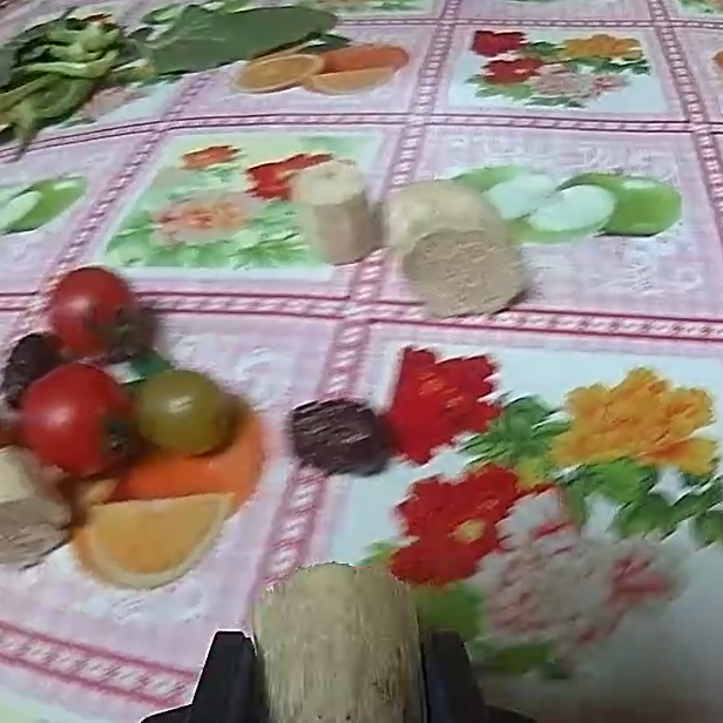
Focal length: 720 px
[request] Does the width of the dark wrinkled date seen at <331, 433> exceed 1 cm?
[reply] Yes
